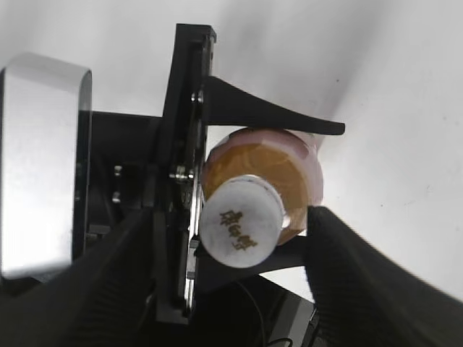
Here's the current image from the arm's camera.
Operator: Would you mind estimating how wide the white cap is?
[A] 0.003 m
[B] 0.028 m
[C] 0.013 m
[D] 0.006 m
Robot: [B] 0.028 m
